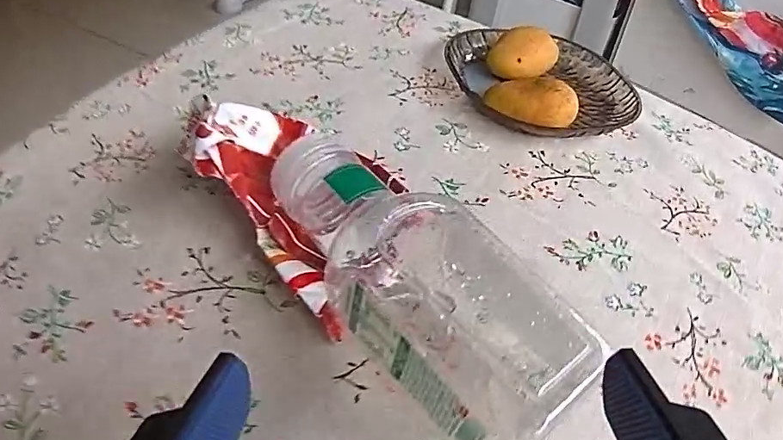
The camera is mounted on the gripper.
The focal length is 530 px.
Pushing the woven dish near [610, 102] to the plastic bottle moves it, in depth from the camera, closer
The plastic bottle near [471, 335] is offset from the red-and-white wrapper near [233, 140], in the camera's directions, by 10.5 cm to the right, 7.5 cm down and 6.2 cm back.
The plastic bottle is placed, relative to the woven dish near [610, 102], to the left in this shot.
The vertical direction in the picture that takes the plastic bottle to the woven dish near [610, 102] is up.
